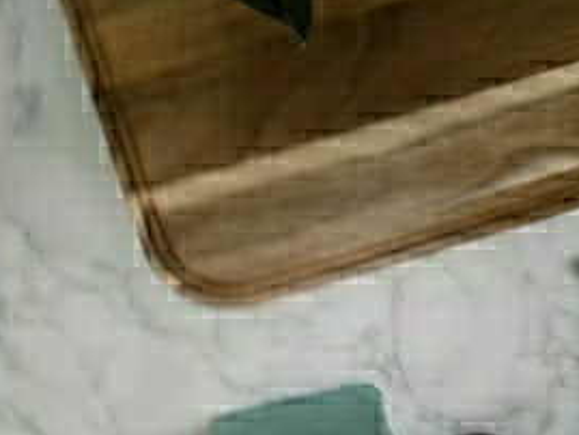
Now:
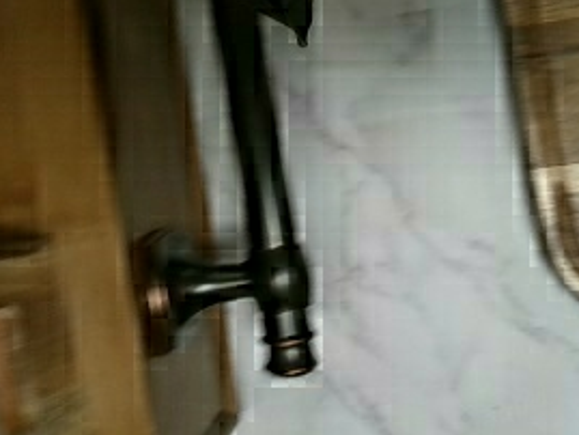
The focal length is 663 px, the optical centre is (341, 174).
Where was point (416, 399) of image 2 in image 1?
[69, 408]
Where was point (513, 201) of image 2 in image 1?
[125, 225]
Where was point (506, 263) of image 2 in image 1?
[128, 277]
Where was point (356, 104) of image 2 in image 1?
out of view
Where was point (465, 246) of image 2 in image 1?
[92, 269]
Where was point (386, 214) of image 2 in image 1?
[21, 255]
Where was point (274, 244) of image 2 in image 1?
out of view
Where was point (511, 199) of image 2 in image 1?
[123, 224]
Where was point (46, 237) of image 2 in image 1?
out of view
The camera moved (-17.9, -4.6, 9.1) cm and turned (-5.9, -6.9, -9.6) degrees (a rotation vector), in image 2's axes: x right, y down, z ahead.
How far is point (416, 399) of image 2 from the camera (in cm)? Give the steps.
Same point in image 1: (69, 408)
Lens distortion: small
Corrected for the turn = (69, 408) rotated by (5.9, 6.9, 9.6) degrees = (137, 287)
Disparity in x = 137 - 416 = -279 px
Pixels from centre = 137 - 341 = -204 px
Depth = (focal length * move right - pixels from centre * move ahead) / disparity = (663 * (-17.9) - (-204) * 9.1) / (-279) = (-11867.7 - (-1856.4)) / (-279) = -10011.3 / (-279) = 35.9 cm
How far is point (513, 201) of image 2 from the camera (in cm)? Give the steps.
Same point in image 1: (125, 225)
Lens distortion: small
Corrected for the turn = (125, 225) rotated by (5.9, 6.9, 9.6) degrees = (210, 127)
Disparity in x = 210 - 513 = -303 px
Pixels from centre = 210 - 341 = -131 px
Depth = (focal length * move right - pixels from centre * move ahead) / disparity = (663 * (-17.9) - (-131) * 9.1) / (-303) = (-11867.7 - (-1192.1)) / (-303) = -10675.6 / (-303) = 35.2 cm
